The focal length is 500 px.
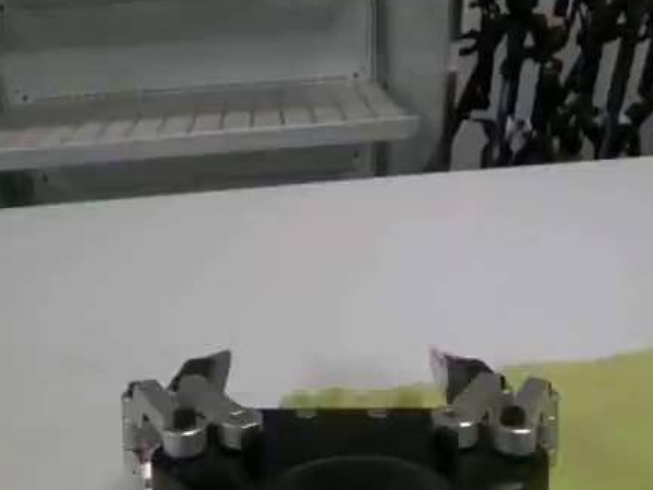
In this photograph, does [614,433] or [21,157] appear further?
[21,157]

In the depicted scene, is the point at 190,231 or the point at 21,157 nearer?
the point at 190,231

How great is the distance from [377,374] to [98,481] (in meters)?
0.138

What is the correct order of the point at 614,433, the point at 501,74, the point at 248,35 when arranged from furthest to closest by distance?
the point at 248,35, the point at 501,74, the point at 614,433

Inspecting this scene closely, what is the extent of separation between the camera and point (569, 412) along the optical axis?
0.767ft

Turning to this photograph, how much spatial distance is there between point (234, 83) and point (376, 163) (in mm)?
403

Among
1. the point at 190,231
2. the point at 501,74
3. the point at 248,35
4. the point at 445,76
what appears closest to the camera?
the point at 190,231

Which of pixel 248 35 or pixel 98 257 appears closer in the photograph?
pixel 98 257

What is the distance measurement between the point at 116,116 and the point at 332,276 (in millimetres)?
849

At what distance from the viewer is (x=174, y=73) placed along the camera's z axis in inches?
46.80

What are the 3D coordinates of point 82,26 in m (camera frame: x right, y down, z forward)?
(-0.564, -0.504, 1.111)

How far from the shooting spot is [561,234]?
390mm

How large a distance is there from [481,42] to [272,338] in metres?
1.044

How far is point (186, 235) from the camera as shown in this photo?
405 millimetres

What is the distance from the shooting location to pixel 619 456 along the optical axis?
0.699 ft

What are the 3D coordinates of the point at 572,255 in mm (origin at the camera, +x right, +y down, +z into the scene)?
(175, 7, 362)

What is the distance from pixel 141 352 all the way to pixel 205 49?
1.058 m

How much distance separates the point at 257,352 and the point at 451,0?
2.213 feet

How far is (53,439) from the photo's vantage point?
8.86 inches

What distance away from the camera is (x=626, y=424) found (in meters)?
0.227

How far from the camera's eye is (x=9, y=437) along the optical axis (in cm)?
22.5

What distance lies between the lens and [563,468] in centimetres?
20.9

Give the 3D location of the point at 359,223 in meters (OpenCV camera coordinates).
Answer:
(0.027, -0.018, 0.415)
